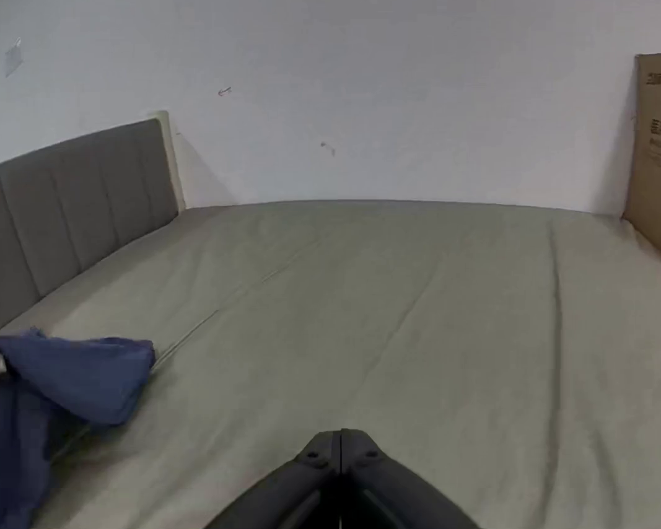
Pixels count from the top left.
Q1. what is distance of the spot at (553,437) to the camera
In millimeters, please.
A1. 268

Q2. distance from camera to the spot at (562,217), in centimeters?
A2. 80.6

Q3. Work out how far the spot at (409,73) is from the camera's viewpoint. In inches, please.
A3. 34.3

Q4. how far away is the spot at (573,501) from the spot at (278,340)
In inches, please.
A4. 15.4

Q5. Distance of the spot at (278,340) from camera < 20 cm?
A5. no

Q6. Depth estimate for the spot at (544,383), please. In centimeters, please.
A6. 33.2

